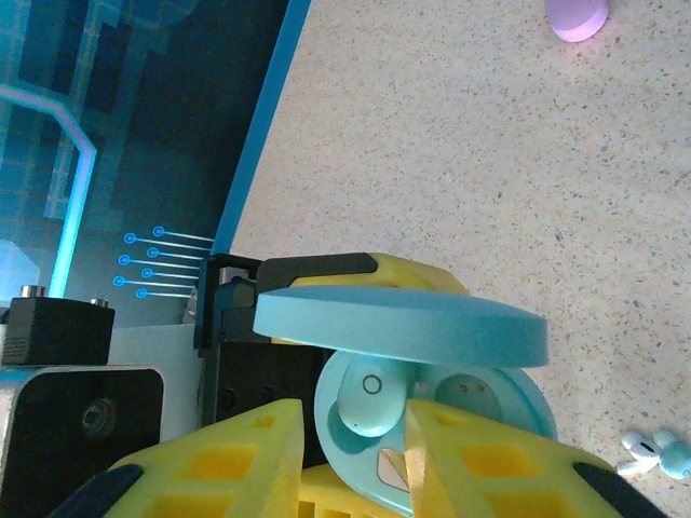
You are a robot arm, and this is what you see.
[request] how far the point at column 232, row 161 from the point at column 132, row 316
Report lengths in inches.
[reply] 12.2 in
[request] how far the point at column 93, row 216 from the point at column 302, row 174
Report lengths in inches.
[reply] 12.4 in
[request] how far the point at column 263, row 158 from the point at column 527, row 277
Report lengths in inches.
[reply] 17.3 in
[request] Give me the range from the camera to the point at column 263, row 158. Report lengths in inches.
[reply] 25.3 in
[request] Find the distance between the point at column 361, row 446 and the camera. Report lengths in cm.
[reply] 10.4 cm
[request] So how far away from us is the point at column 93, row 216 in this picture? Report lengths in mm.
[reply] 607 mm
